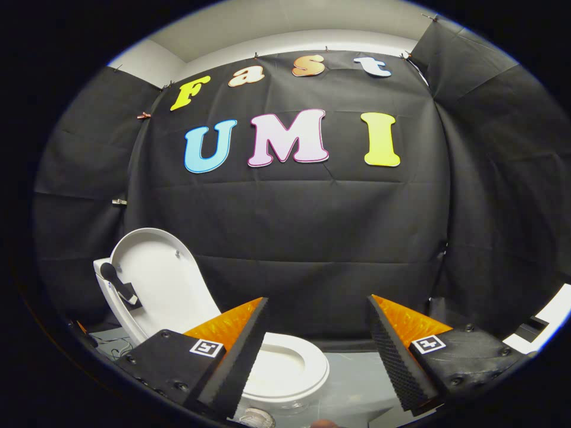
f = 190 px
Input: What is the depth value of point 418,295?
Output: 24.9 inches
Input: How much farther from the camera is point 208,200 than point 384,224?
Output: 8.3 inches
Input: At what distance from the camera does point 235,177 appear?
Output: 35.1 inches
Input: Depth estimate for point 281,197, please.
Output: 32.4 inches
